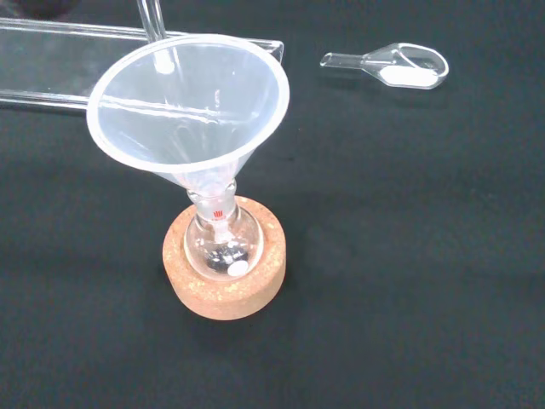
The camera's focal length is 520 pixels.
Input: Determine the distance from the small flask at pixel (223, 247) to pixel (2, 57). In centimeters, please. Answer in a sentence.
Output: The straight-line distance between the small flask at pixel (223, 247) and pixel (2, 57) is 32.3 centimeters.
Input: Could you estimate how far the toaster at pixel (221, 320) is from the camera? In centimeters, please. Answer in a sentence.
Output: I don't see any toaster in this image.
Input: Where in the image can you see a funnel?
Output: (187, 112)
